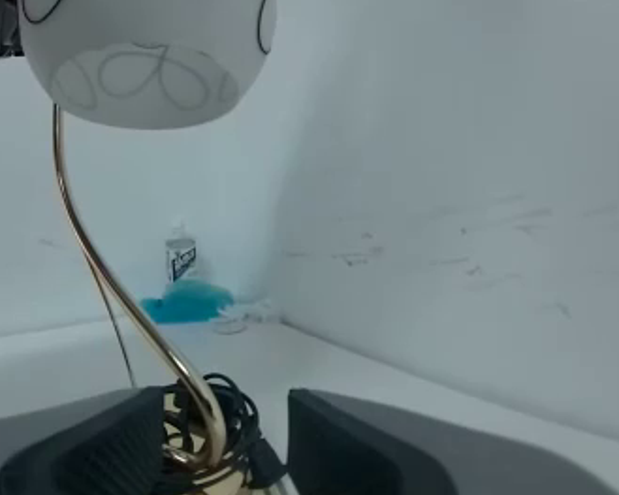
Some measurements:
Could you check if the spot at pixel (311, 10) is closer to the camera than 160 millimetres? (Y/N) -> N
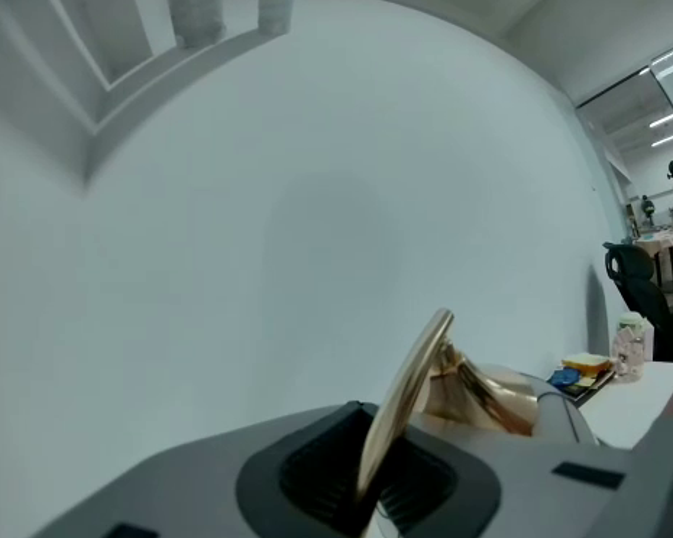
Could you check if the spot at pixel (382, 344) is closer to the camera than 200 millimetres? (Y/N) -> N
